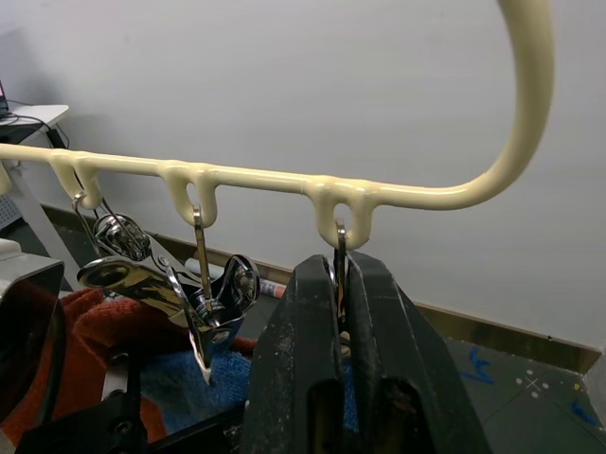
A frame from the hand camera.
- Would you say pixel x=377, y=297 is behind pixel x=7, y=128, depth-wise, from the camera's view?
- No.
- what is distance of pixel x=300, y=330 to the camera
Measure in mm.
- 67 mm.
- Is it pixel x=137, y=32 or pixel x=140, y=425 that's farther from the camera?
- Pixel x=137, y=32.
